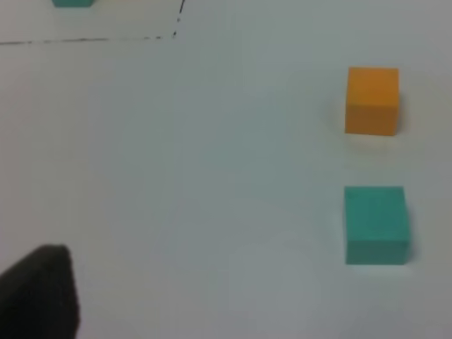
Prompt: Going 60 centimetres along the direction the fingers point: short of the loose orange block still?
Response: no

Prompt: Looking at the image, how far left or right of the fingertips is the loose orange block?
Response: 9.5 centimetres right

